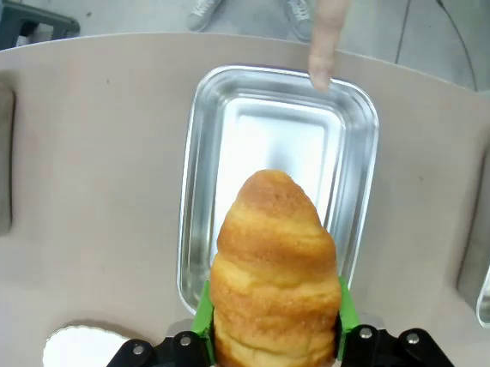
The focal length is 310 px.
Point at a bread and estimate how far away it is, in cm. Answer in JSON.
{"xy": [275, 293], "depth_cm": 11.0}
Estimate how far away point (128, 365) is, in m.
0.095
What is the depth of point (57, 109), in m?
0.246
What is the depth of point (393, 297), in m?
0.283
